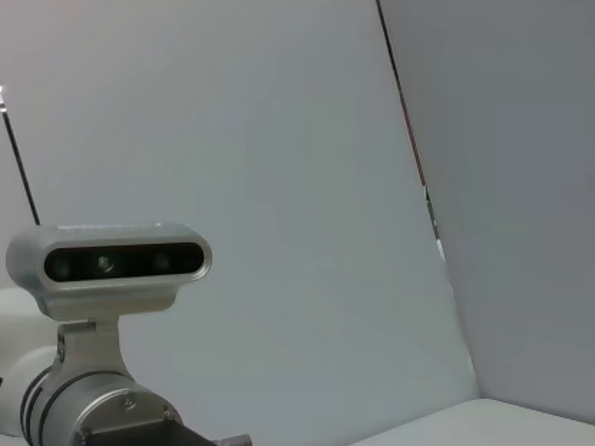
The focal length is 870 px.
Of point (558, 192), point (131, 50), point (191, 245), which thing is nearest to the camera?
point (191, 245)

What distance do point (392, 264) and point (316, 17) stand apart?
28.1 cm

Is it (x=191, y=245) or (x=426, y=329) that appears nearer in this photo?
(x=191, y=245)

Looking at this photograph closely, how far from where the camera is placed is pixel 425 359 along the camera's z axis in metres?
0.961

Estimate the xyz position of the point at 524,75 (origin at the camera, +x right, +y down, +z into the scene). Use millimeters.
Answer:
(197, -128, 759)

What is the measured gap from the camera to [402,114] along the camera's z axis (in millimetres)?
974

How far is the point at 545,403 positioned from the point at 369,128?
1.137ft

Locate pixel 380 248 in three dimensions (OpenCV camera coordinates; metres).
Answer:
(0.092, 0.029, 0.955)

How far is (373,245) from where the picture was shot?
0.953m

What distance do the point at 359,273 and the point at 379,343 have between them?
0.265 ft

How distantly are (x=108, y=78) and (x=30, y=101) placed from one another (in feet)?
0.254

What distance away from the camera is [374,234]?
37.56 inches

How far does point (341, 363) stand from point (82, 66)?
1.331 ft

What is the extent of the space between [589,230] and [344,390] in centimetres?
33.2

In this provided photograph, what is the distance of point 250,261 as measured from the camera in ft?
2.987

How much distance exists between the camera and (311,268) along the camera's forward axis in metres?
0.930

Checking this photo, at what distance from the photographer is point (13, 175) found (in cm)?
84.7

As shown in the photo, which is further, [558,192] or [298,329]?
[298,329]

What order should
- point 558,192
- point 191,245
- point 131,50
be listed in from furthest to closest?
point 131,50 > point 558,192 > point 191,245

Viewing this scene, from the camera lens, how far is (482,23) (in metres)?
0.799

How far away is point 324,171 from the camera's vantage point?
3.089 feet

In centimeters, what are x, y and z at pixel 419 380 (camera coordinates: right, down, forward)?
(13.6, 17.6, 95.8)
